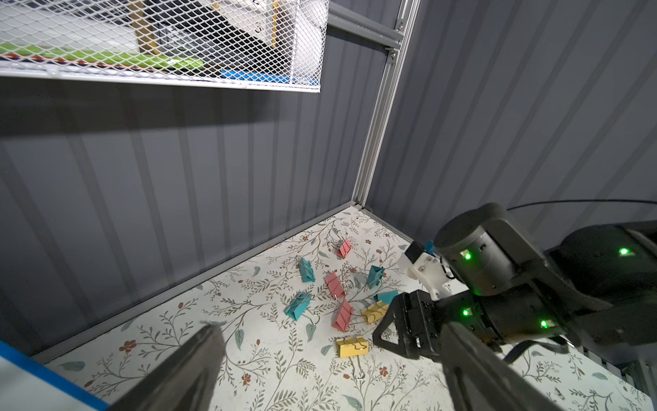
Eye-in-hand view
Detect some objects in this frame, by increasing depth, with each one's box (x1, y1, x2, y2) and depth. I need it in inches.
white wire mesh basket: [0, 0, 328, 92]; 10.4 in
teal binder clip: [285, 292, 311, 321]; 16.4 in
red binder clip: [332, 299, 353, 332]; 17.1 in
red binder clip: [325, 271, 346, 300]; 18.5 in
teal binder clip: [366, 265, 384, 289]; 19.0 in
teal binder clip: [299, 258, 315, 283]; 19.2 in

